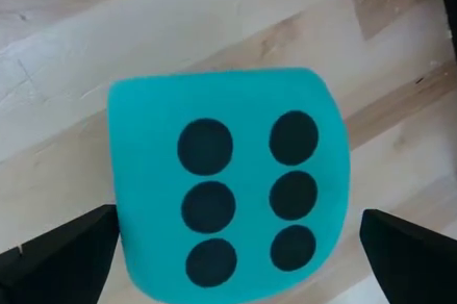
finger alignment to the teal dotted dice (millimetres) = left 4; up 9
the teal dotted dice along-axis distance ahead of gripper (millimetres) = 5
